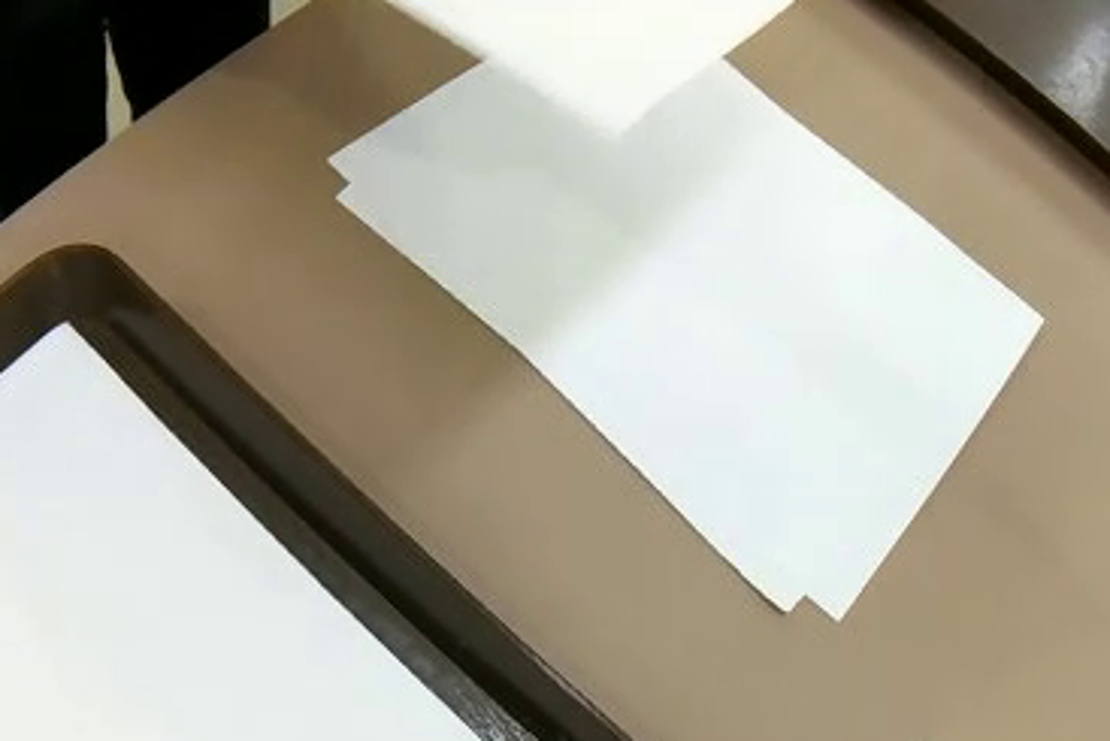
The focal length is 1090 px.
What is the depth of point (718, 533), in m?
0.46
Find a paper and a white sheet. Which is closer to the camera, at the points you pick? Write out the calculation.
Paper: at (34, 666), depth ~ 39.1 cm
White sheet: at (760, 325), depth ~ 50.3 cm
Depths: 39.1 < 50.3
Answer: paper
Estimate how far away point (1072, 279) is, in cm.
55.5
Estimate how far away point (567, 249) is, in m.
0.50
